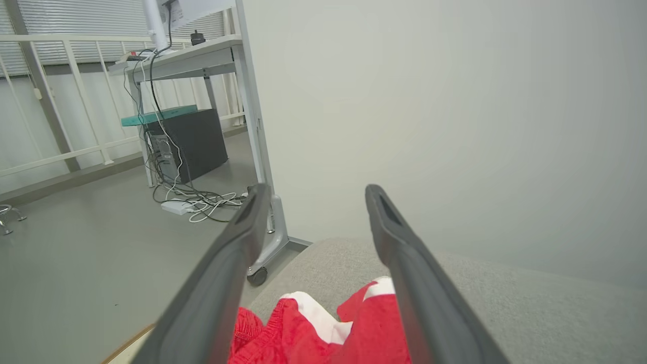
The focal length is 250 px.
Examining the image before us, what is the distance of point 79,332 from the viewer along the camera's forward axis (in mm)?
744

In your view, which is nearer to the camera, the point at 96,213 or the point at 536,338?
the point at 536,338

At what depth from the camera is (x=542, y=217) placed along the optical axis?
510 millimetres

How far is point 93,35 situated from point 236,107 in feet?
4.902

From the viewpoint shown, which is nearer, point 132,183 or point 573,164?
point 573,164

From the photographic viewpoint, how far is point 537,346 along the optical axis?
0.217 m

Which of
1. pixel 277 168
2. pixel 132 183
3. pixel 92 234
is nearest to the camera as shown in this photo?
pixel 277 168

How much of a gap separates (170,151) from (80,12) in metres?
1.334

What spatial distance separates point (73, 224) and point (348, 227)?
171.9cm

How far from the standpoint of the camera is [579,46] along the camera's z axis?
393 mm

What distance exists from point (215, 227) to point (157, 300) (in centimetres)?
40.3

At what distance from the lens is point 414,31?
1.661ft

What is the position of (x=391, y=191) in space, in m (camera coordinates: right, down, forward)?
(0.180, 0.046, 0.658)

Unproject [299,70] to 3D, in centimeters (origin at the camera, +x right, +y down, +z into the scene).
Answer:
(-6.5, -28.0, 66.2)

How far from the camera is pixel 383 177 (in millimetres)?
661

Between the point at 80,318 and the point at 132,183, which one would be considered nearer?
the point at 80,318

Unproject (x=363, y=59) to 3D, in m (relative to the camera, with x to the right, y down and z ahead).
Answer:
(0.091, -0.267, 0.574)

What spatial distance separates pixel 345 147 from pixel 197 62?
753 millimetres

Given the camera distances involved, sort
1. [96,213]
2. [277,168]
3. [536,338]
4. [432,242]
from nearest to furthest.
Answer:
[536,338], [432,242], [277,168], [96,213]

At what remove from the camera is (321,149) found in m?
0.724

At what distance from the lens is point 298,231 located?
0.905 m

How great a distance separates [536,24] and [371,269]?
502 mm

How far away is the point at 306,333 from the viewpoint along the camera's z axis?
0.769ft
